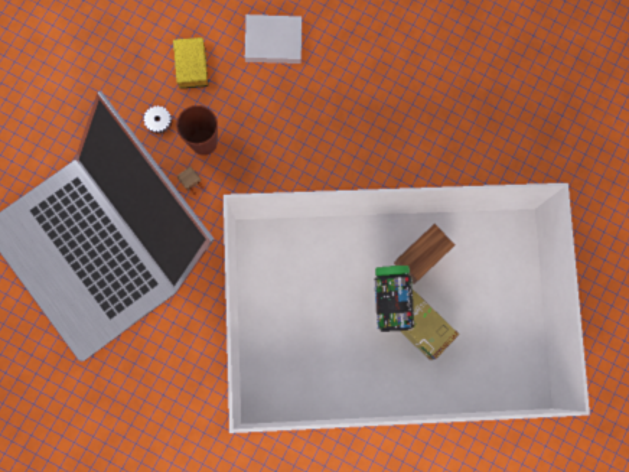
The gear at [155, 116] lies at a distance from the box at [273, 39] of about 0.28 meters.
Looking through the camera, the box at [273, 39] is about 1.48 meters away.
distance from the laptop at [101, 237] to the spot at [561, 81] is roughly 0.97 meters
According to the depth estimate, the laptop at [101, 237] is 1.40 meters from the camera.
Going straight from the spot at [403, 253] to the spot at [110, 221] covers 0.56 meters.
